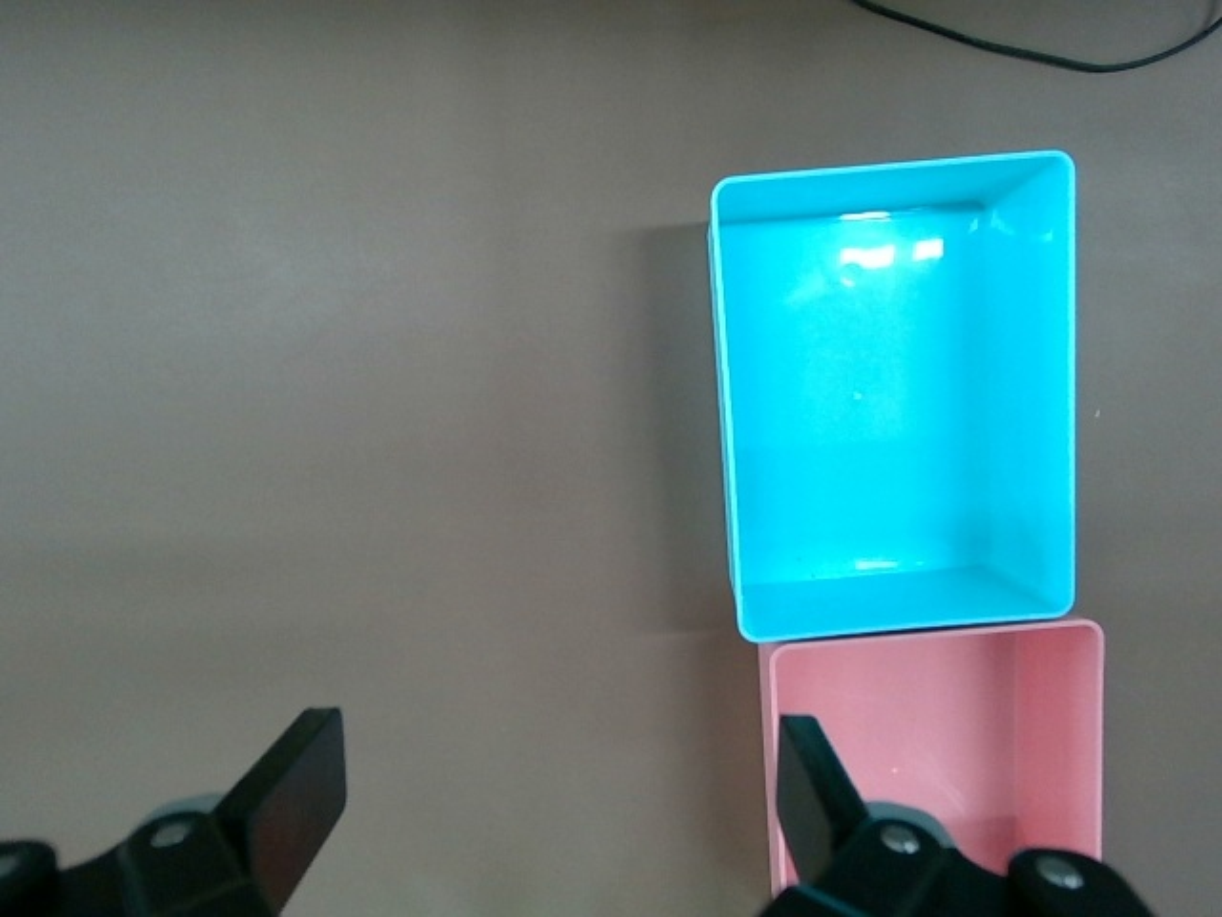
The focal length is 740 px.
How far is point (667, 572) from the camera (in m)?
0.620
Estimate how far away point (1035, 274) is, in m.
0.527
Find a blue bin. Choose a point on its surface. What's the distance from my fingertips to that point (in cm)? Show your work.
Where the fingertips would meet: at (567, 730), depth ≈ 16.4 cm
Blue bin: at (892, 300), depth ≈ 59.1 cm
Ahead = object depth - fingertip depth = 59.1 - 16.4 = 42.7 cm
Right of the fingertips ≈ 23.3 cm
Down from the fingertips ≈ -18.9 cm
Total distance = √(ahead² + right² + down²) = √(42.7² + 23.3² + (-18.9)²) = 52.2 cm
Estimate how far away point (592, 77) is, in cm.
57.3
